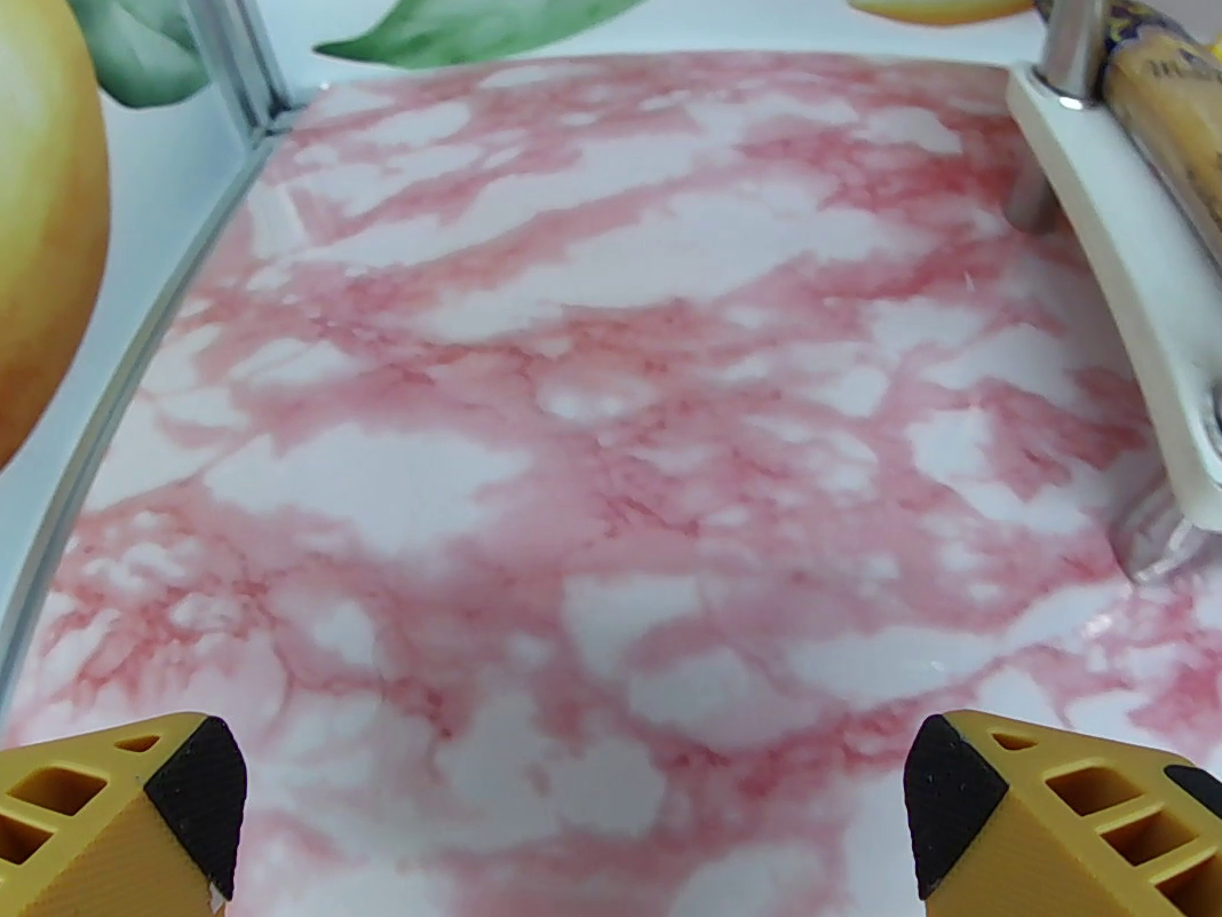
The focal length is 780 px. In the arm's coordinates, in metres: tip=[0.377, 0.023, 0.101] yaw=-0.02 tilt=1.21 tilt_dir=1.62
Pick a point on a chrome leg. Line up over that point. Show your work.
Chrome leg: pixel (1152, 538)
Where the gripper would land: (600, 841)
Offset right in the picture ≈ 0.162 m
Offset up in the picture ≈ 0.046 m
Picture right, in the arm's axes = (cos(yaw), sin(yaw)) = (cos(-0.02), sin(-0.02)) = (1.000, -0.020)
Picture up, in the arm's axes = (-sin(yaw), cos(yaw)) = (0.020, 1.000)
Move = offset right × picture right + offset up × picture up = 0.162 × (1.000, -0.020) + 0.046 × (0.020, 1.000) = (0.163, 0.043) m
Goal = tip + move = (0.377, 0.023) + (0.163, 0.043) = (0.540, 0.066) m
Distance to move = √(0.163² + 0.043²) = 0.169 m
Lined up already (within 0.02 m)? 0.169 ≥ 0.02, so no
